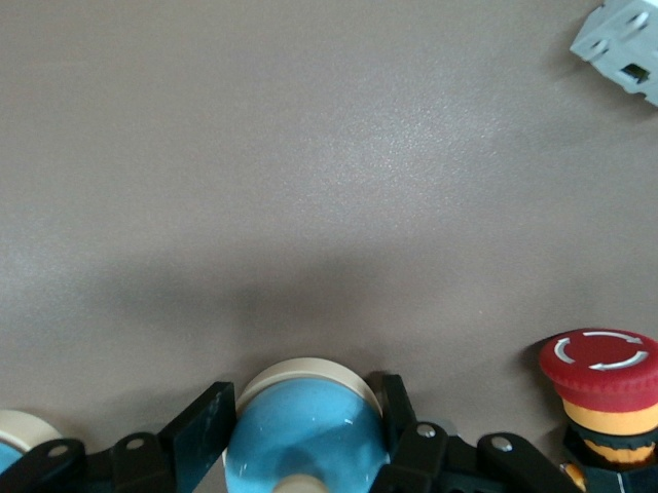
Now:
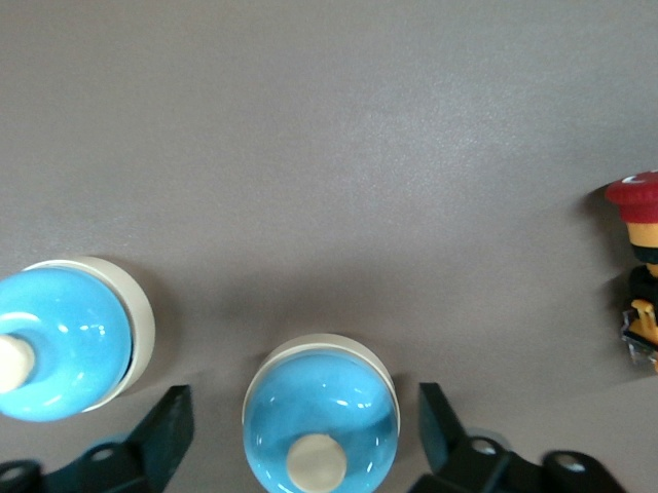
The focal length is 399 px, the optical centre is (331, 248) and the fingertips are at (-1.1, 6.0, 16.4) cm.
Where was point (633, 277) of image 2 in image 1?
[567, 442]
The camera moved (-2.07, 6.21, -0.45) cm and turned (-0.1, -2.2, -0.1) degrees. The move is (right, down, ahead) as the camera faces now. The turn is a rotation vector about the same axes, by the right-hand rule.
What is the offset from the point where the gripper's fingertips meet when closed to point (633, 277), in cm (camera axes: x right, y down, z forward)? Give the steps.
Same point in image 1: (567, 442)
Lens distortion: small
With the camera's turn undone = (567, 442) rotated by (0.1, 2.2, 0.1) degrees = (588, 446)
Shift in y = 446 − 277 = 169 px
Pixels from centre = 446 − 248 = 198 px
Depth = (focal length × move down − pixels from centre × move ahead) / shift = (399 × 6.21 − 198 × (-0.45)) / 169 = (2477.79 − (-89.1)) / 169 = 2566.89 / 169 = 15.2 cm
Right of the camera ≈ 11.7 cm
Down from the camera ≈ 1.1 cm
From the fingertips = (right, down, depth) − fingertips = (11.7, 1.1, 15.2) − (-1.1, 6.0, 16.4) = (12.8, -4.9, -1.2) cm
Would closing now pinch that exact spot? no
